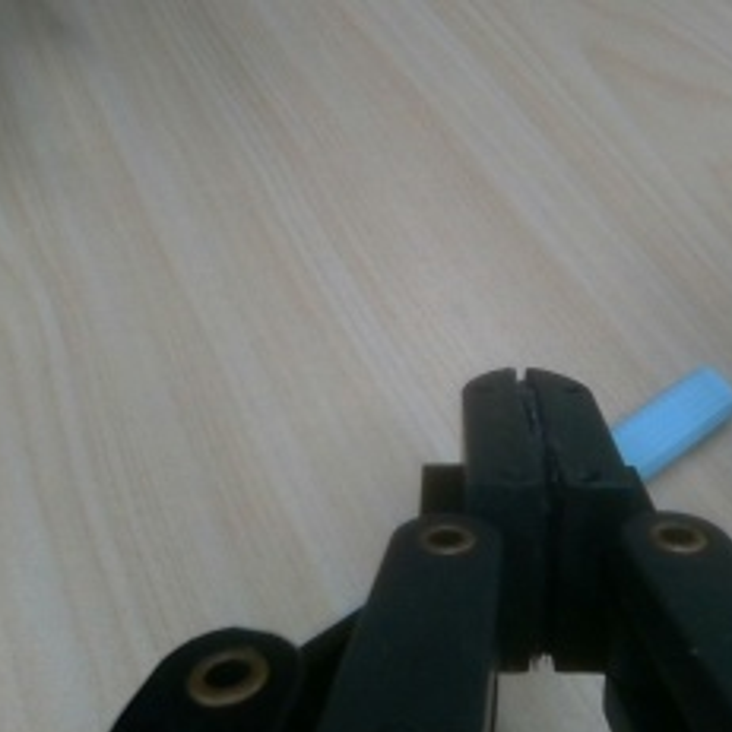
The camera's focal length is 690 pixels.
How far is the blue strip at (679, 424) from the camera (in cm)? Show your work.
Physical size ≈ 1.2 cm
Edges: (658, 396), (694, 444)
Apparent size = √((694 − 658)² + (444 − 396)²) = 60 px
Distance = focal length × physical size ÷ apparent size = 690 × 1.2 ÷ 60 = 13.8 cm
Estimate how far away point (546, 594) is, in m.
0.078
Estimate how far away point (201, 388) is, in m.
0.150
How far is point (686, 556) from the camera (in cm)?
6.6
